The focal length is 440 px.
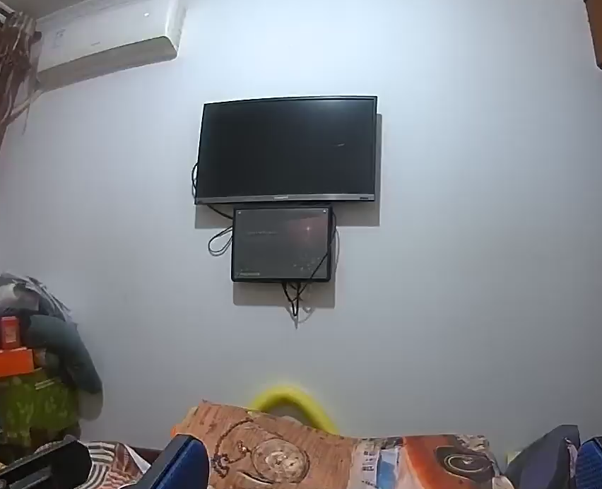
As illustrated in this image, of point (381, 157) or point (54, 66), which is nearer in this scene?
point (381, 157)

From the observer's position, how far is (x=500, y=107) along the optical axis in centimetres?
166.7

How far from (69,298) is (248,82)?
126.4 cm

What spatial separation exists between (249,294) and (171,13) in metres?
1.372

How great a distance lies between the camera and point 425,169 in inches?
66.42

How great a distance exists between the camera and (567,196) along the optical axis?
5.212 feet

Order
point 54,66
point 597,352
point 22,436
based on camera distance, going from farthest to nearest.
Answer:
point 54,66 → point 597,352 → point 22,436

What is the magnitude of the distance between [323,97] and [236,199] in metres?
0.530

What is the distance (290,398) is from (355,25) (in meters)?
1.630

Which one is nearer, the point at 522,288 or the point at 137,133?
the point at 522,288

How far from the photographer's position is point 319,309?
1.701 metres

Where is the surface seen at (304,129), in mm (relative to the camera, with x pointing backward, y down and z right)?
(-1704, -457, 3)

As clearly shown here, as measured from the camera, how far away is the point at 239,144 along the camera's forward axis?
1.737 metres

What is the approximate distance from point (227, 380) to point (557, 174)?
1.637 meters

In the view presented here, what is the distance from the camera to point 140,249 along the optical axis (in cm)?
184.0

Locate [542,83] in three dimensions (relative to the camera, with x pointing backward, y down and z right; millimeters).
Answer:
(-1651, -773, 1021)

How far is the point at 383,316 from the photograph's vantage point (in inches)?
65.35

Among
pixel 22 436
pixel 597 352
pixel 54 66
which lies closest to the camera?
pixel 22 436

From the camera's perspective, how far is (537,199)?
160.7 cm

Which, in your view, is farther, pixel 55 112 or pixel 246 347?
pixel 55 112

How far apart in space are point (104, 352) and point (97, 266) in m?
0.386

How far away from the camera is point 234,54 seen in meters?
1.866

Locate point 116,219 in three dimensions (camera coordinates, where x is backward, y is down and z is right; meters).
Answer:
(-1.873, -0.140, -0.846)
